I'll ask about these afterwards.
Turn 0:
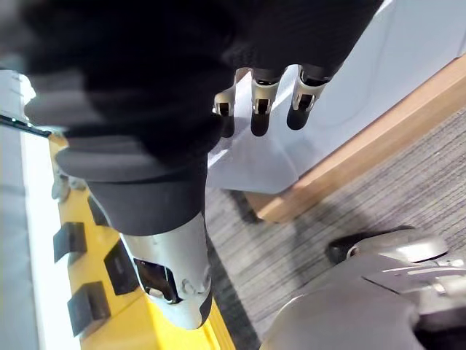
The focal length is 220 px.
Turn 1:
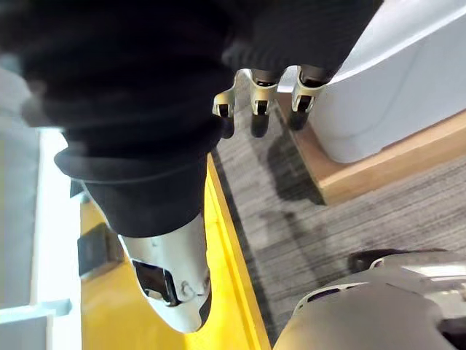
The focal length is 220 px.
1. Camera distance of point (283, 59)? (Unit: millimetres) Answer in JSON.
{"estimate_mm": 68}
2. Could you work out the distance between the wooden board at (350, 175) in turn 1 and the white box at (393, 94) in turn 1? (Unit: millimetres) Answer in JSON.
{"estimate_mm": 215}
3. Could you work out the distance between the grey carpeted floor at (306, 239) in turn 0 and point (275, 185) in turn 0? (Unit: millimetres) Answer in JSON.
{"estimate_mm": 258}
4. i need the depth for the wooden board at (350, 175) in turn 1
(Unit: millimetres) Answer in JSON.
{"estimate_mm": 414}
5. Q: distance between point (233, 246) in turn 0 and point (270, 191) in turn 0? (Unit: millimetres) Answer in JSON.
{"estimate_mm": 327}
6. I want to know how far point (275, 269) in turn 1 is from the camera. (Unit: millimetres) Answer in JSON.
{"estimate_mm": 585}
